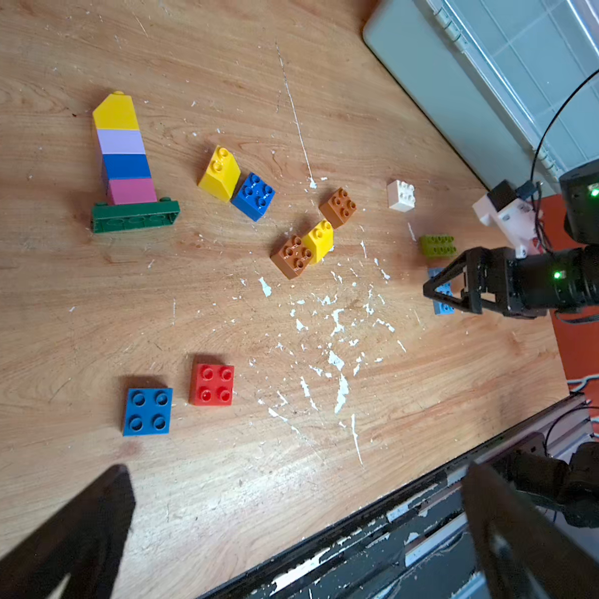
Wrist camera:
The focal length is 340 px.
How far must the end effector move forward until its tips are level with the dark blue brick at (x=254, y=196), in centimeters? Estimated 27.6 cm.
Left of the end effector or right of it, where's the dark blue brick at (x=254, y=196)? Left.
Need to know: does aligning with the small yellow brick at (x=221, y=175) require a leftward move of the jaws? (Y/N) Y.
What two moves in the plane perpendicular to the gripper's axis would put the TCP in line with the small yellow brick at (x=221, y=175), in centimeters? The gripper should go 6.7 cm to the left and 3.6 cm up.
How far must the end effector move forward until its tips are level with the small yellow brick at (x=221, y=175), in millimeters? It's 260 mm.
